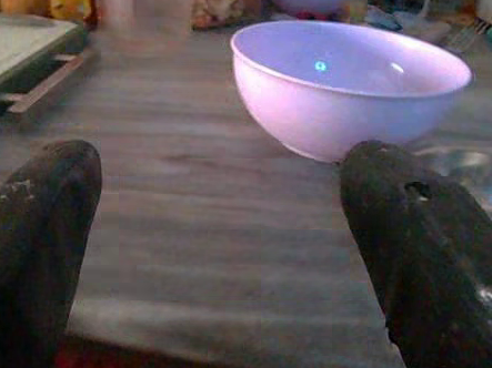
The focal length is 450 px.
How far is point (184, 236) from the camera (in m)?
0.21
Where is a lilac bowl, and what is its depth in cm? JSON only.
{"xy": [359, 99], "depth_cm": 22.9}
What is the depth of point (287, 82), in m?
0.24
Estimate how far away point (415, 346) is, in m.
0.07
